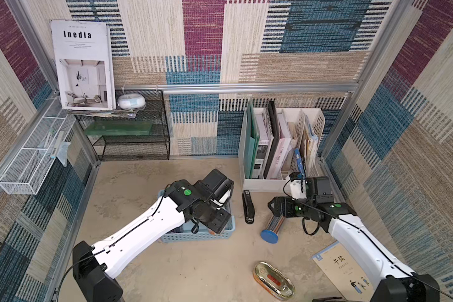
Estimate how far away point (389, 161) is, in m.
0.836
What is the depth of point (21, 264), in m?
0.758
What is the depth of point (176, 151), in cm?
124.2
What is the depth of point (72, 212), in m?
1.059
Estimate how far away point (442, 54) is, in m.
0.642
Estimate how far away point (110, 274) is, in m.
0.424
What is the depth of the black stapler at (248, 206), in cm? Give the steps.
Physical size ~ 15.1 cm
Edge pixels: (246, 189), (250, 224)
Size in the image = sqrt((250 - 246)**2 + (224 - 189)**2) = 35 px
Focal length ~ 240 px
Distance = focal length * physical size / size in the image = 240 * 15.1 / 35 = 103.5 cm
